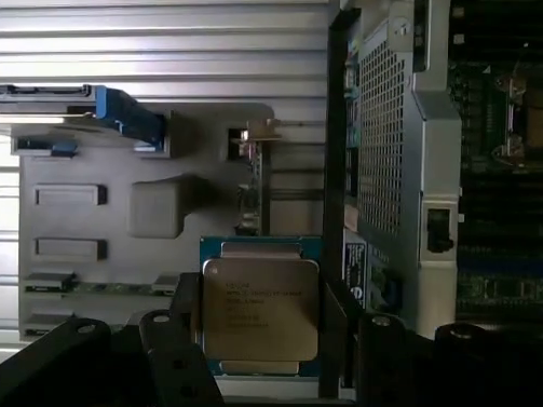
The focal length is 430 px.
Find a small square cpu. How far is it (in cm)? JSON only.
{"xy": [260, 294], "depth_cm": 13.8}
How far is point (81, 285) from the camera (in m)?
0.359
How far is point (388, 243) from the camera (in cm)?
23.3
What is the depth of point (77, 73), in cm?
37.4
